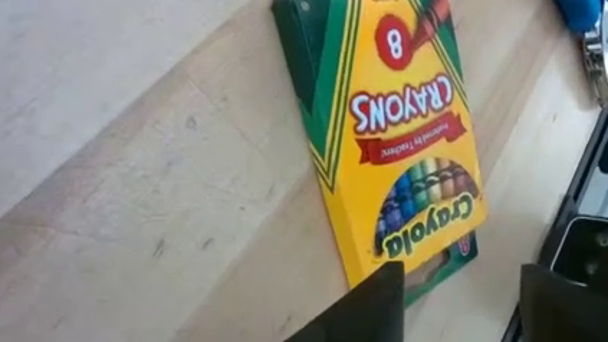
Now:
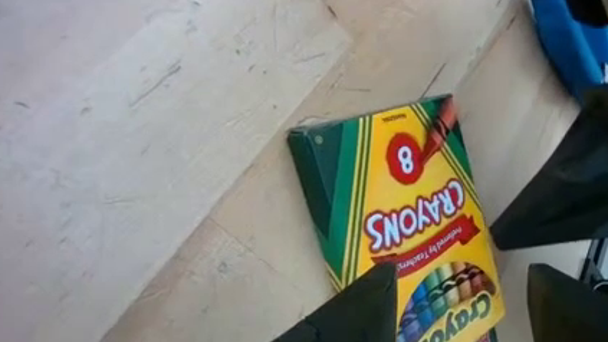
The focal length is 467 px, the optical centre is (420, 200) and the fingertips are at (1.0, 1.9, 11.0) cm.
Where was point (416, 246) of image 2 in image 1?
[401, 135]
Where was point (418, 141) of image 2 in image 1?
[409, 27]
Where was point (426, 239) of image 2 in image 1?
[412, 129]
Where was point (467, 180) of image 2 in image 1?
[457, 77]
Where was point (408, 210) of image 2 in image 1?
[396, 97]
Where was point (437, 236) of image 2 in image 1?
[423, 128]
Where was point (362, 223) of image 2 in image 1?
[348, 102]
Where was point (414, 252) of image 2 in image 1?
[399, 140]
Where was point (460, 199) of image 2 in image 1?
[449, 95]
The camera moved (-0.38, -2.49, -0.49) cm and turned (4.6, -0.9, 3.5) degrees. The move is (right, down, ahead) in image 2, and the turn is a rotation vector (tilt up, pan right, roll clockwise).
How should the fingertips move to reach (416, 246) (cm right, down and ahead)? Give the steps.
Match in image 1: (401, 135)
Lens distortion: small
Without the rotation = (401, 135) rotated by (-4.6, 0.9, -3.5) degrees = (406, 174)
Parallax in y = 174 - 246 = -72 px
Pixels from centre = 174 - 200 = -26 px
Depth = (focal length · move down - pixels from centre · move ahead) / parallax = (467 · (-2.49) - (-26) · (-0.49)) / (-72) = (-1162.83 - 12.74) / (-72) = -1175.57 / (-72) = 16.3 cm
Right of the camera = (x - centre x) · depth / focal length = (416 - 420) · 16.3 / 467 = -0.1 cm
Down from the camera = (y - centre y) · depth / focal length = (246 - 200) · 16.3 / 467 = 1.6 cm
Offset = (right, down, depth) - fingertips = (-0.1, 1.6, 16.3) - (1.0, 1.9, 11.0) = (-1.1, -0.3, 5.3) cm
If I closed now, would that point be between the fingertips? no
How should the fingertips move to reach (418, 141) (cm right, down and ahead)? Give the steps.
Match in image 1: (409, 27)
Lens distortion: small
Without the rotation = (409, 27) rotated by (-4.6, 0.9, -3.5) degrees = (407, 69)
Parallax in y = 69 - 141 = -72 px
Pixels from centre = 69 - 200 = -131 px
Depth = (focal length · move down - pixels from centre · move ahead) / parallax = (467 · (-2.49) - (-131) · (-0.49)) / (-72) = (-1162.83 - 64.19) / (-72) = -1227.02 / (-72) = 17.0 cm
Right of the camera = (x - centre x) · depth / focal length = (418 - 420) · 17.0 / 467 = -0.1 cm
Down from the camera = (y - centre y) · depth / focal length = (141 - 200) · 17.0 / 467 = -2.1 cm
Offset = (right, down, depth) - fingertips = (-0.1, -2.1, 17.0) - (1.0, 1.9, 11.0) = (-1.1, -4.0, 6.0) cm
If I closed now, would that point be between the fingertips? no
